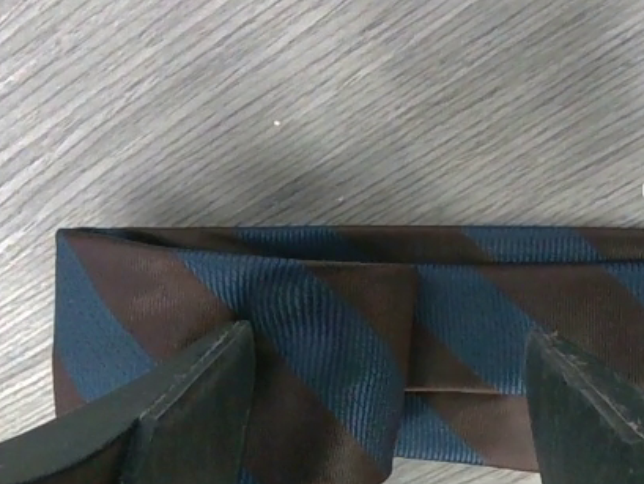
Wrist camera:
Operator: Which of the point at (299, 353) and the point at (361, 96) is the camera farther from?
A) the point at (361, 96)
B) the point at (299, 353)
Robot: A
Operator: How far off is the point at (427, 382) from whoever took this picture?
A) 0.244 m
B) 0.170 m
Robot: B
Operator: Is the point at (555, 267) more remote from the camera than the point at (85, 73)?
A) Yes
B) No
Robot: B
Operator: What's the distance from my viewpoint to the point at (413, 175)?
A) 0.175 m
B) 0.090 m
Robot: A
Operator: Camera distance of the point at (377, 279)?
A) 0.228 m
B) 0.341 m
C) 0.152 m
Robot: C
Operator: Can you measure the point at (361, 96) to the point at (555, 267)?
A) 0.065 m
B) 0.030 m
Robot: A
